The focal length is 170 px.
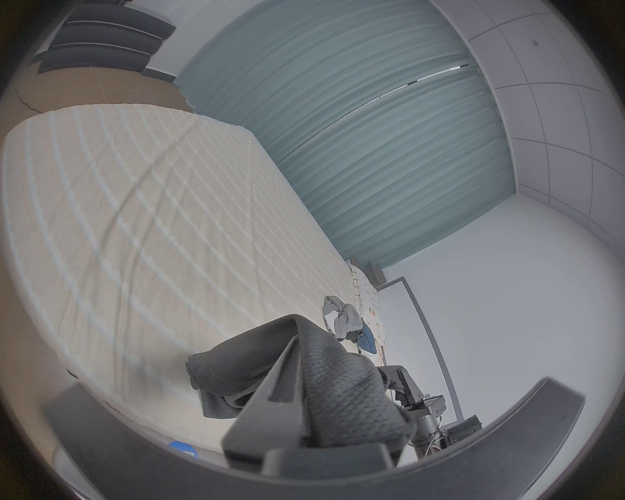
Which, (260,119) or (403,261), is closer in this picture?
(260,119)

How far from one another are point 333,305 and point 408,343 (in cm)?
88.8

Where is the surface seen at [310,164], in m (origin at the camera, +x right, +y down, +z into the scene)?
(-0.014, -0.795, 1.492)

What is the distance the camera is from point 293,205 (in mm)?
1107

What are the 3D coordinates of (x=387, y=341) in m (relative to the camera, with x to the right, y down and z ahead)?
(0.647, 0.787, 1.253)

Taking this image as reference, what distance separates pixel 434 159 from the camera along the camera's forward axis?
1.325 meters

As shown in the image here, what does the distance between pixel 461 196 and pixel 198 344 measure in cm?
238.0

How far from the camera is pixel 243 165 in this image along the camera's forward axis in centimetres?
76.6

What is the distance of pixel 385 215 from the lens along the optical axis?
66.22 inches

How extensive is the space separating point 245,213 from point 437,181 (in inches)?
72.92

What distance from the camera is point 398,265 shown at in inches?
75.48

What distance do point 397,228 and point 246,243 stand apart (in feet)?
5.570

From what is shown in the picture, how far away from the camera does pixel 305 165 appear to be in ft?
4.920

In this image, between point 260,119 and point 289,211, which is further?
point 260,119

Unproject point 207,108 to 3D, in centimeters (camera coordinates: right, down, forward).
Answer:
(-105.8, -143.4, 122.8)

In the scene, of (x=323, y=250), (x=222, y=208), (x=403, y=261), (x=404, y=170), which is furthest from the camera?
(x=403, y=261)

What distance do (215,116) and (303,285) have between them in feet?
6.041

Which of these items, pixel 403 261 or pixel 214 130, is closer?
pixel 214 130

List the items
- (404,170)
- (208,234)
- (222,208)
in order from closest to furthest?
(208,234) < (222,208) < (404,170)

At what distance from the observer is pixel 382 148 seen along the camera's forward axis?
1355mm

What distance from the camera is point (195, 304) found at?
0.291 m

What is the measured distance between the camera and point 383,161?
4.639 ft

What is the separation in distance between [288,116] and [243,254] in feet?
4.762
